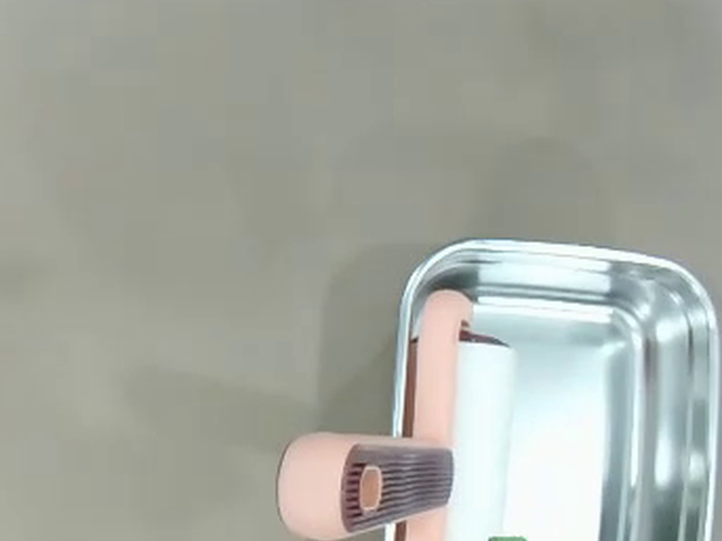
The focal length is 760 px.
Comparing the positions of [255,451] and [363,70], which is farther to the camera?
[363,70]

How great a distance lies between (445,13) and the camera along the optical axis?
1.193ft

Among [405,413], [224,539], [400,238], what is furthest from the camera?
[400,238]

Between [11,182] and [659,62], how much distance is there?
0.33 metres

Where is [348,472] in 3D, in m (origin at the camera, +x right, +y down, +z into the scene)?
(-0.002, 0.045, 0.169)

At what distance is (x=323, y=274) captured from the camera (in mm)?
331

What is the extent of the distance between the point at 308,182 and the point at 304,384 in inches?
3.53

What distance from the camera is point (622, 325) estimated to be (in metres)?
0.33

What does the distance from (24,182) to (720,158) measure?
0.34 meters

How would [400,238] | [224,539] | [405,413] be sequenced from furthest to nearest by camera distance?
[400,238]
[224,539]
[405,413]

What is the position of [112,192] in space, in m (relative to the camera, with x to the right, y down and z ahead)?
(-0.111, -0.037, 0.333)

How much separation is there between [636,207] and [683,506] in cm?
14.0

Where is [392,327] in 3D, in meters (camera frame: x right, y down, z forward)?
(0.014, 0.024, 0.329)

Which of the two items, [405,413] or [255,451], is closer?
[405,413]

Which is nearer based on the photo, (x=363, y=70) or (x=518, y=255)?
(x=518, y=255)

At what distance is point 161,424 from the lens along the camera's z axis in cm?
31.3

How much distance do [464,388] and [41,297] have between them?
18.9cm

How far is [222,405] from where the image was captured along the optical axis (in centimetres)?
31.6

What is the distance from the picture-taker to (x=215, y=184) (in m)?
0.34

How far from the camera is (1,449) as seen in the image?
0.30m

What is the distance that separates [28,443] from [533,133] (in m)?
0.27

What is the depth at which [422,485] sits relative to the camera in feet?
0.71

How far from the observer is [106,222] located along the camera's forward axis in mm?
330
